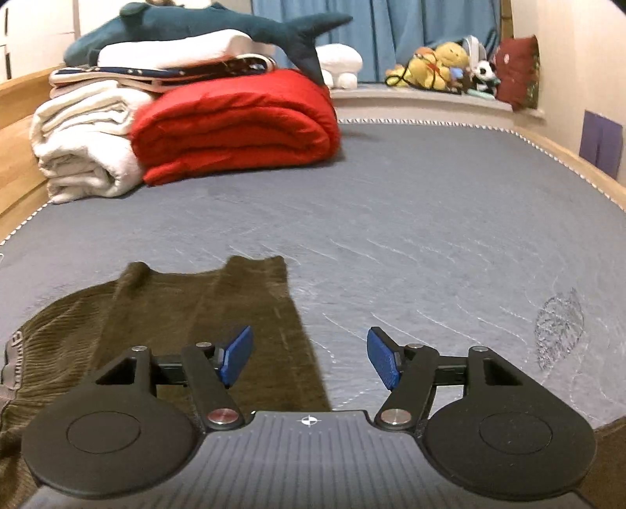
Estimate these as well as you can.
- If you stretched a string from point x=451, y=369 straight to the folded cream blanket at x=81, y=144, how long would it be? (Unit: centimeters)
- 100.0 centimeters
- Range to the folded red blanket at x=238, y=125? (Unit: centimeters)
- 62.0 centimeters
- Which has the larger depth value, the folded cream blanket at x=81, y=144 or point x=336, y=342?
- the folded cream blanket at x=81, y=144
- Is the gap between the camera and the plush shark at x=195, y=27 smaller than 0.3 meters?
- no
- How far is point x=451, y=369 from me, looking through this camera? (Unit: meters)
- 0.081 meters
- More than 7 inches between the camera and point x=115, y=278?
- yes
